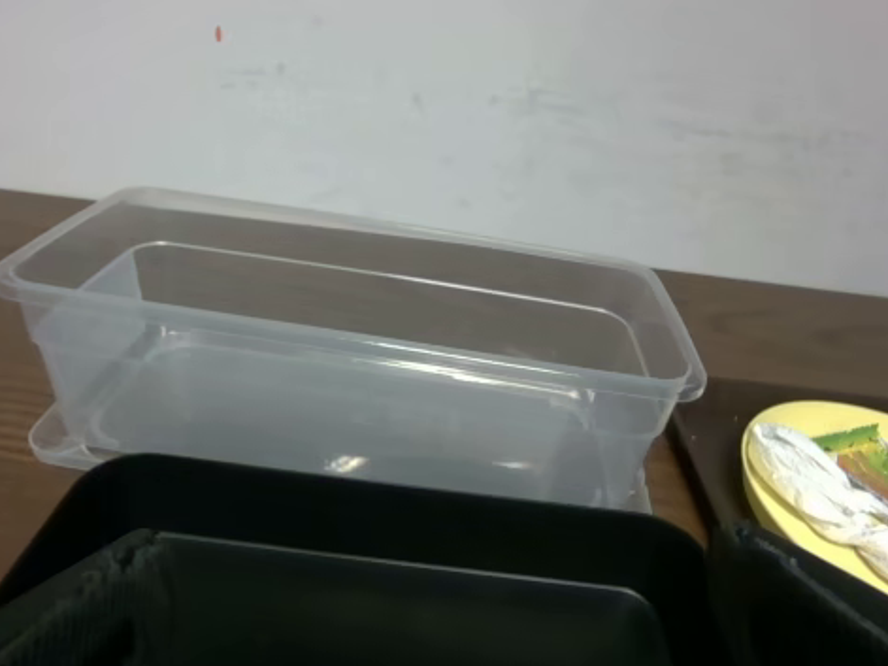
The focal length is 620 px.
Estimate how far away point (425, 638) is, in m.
0.253
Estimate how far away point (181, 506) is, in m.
0.274
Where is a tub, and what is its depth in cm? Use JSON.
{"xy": [357, 359], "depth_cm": 25.9}
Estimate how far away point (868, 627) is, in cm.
6.1
